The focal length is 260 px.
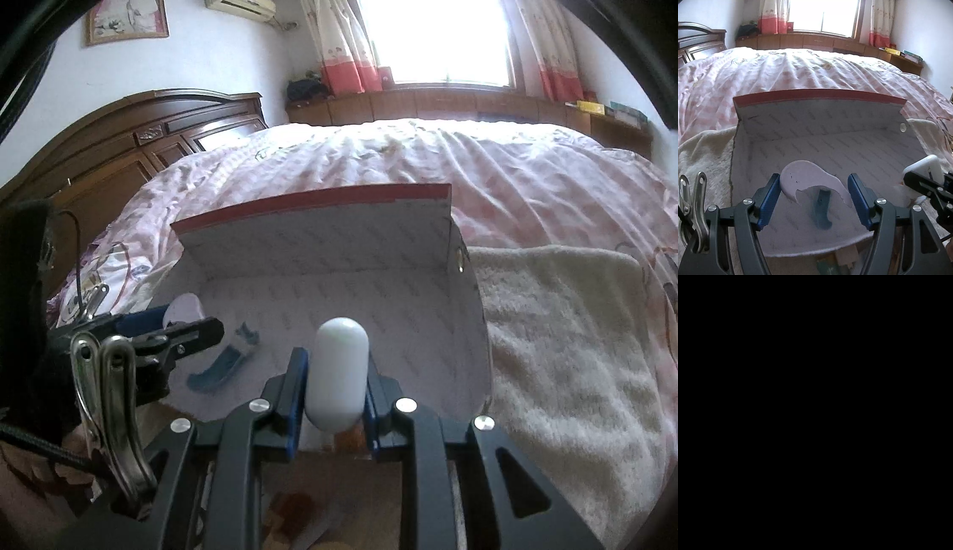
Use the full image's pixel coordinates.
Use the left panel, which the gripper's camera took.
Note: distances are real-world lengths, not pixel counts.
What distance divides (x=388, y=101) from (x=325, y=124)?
60.9cm

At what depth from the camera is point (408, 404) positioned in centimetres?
7.7

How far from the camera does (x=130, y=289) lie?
403mm

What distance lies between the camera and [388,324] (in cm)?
19.7

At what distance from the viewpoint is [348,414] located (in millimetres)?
78

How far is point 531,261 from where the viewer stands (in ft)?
0.627

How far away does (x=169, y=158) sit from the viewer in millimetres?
918

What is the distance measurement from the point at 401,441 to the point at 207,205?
62.0cm

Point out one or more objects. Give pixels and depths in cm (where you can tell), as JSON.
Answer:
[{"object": "cream fleece towel", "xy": [569, 338]}, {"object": "dark wooden headboard", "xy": [140, 140], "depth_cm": 81.2}]

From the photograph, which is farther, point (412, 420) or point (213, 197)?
point (213, 197)

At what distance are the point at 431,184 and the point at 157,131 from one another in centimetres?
135.9

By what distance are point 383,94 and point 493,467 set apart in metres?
2.359

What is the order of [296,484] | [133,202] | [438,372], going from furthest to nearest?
1. [133,202]
2. [438,372]
3. [296,484]

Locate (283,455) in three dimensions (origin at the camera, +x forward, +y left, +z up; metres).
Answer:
(0.065, 0.014, -0.050)

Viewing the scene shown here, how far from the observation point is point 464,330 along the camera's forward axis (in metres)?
0.156

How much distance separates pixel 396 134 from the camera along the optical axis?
455mm

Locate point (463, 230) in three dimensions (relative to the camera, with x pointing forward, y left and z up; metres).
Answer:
(0.250, -0.146, 0.065)

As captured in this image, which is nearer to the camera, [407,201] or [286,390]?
[286,390]
